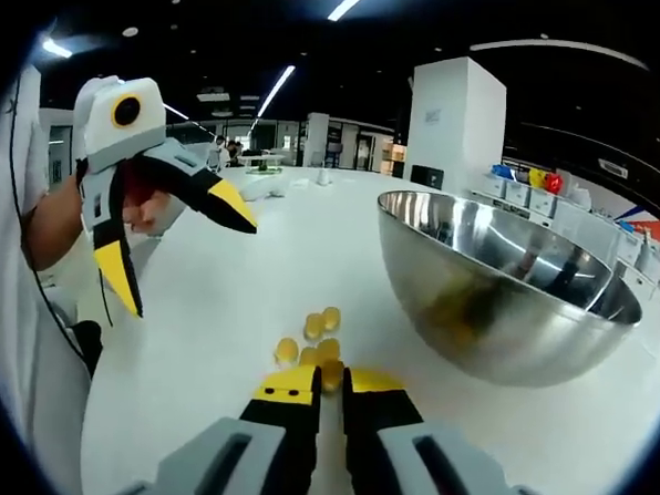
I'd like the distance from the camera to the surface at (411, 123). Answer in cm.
roughly 288.6 cm
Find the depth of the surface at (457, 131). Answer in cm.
roughly 219.1 cm
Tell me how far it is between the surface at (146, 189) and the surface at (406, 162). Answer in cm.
roughly 337.7 cm
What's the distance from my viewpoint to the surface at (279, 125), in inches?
roughly 221.4 in
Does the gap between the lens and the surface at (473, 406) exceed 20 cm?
no
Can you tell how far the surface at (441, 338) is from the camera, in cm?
roughly 8.6 cm
